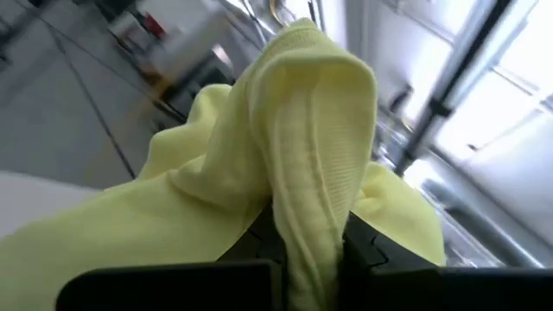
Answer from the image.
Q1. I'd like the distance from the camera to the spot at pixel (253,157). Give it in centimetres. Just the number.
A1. 11.1

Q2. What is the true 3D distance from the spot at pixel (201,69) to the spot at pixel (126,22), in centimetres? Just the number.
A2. 108.5

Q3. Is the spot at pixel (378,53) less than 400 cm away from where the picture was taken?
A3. yes

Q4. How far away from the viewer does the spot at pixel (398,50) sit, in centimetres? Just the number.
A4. 223.4

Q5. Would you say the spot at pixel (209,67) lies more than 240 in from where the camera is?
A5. no

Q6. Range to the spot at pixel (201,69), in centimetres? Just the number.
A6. 366.8

